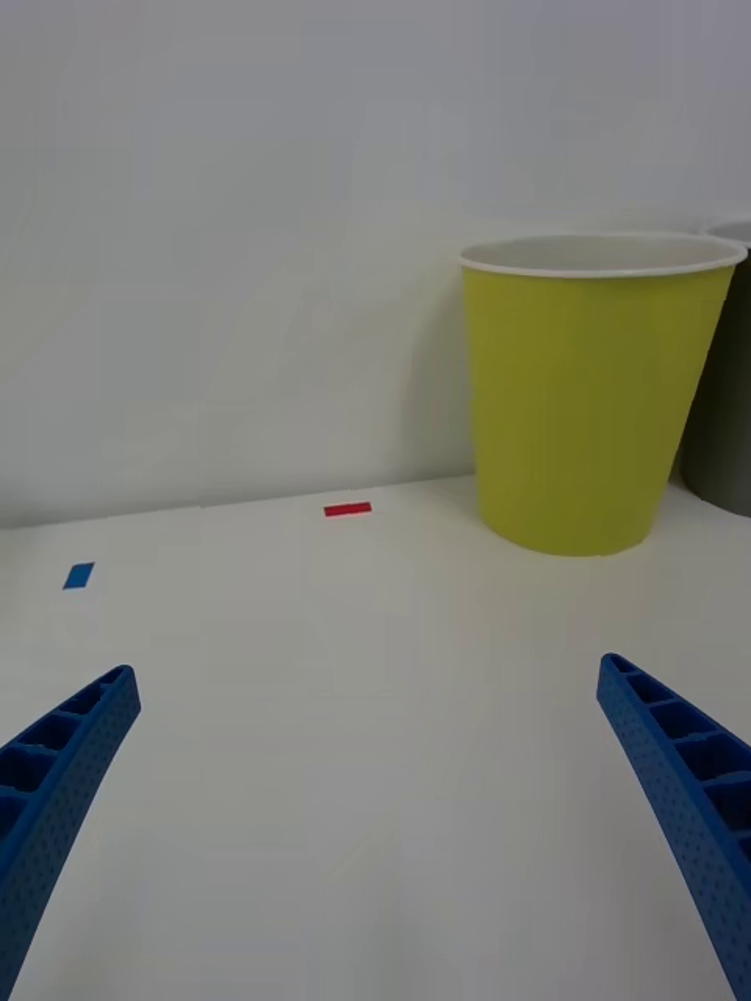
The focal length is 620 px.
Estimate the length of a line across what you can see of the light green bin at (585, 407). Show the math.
Physical size: about 28.0 cm
Edges: (603, 236), (610, 555)
Size in the image = sqrt((610 - 603)^2 + (555 - 236)^2) = 319 px
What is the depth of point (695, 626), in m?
0.428
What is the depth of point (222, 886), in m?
0.288
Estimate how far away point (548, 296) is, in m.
0.395
